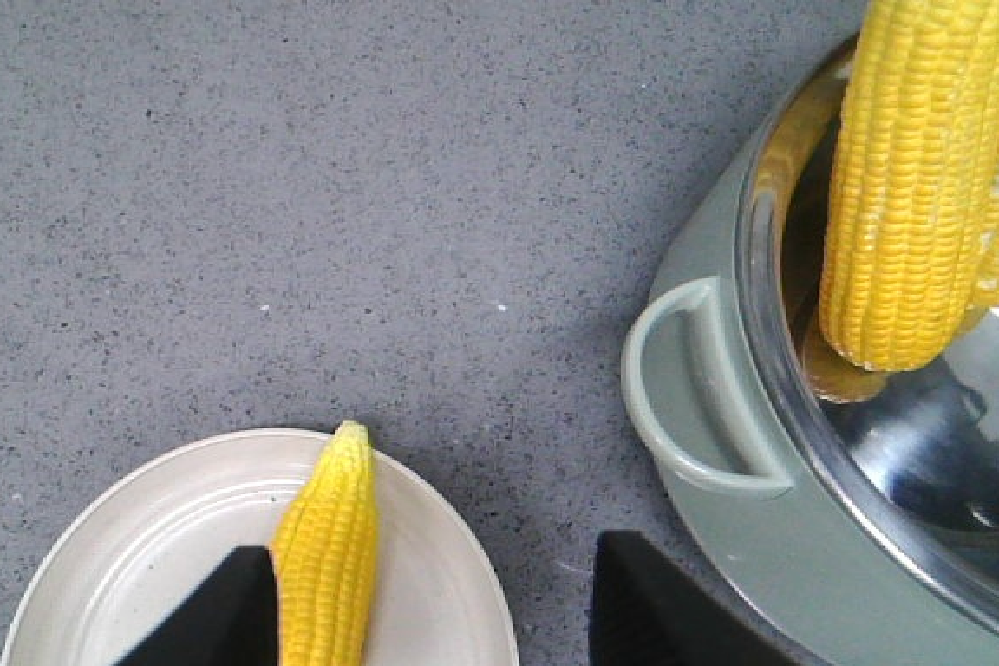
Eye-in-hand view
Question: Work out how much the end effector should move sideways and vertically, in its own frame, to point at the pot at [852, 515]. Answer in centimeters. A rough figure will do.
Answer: right 12 centimeters and down 5 centimeters

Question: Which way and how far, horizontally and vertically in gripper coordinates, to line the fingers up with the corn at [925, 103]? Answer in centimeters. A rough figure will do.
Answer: right 15 centimeters and up 5 centimeters

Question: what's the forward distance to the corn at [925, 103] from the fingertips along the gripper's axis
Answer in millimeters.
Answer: 172 millimeters

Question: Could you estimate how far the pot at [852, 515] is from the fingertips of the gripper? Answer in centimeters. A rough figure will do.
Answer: 17 centimeters

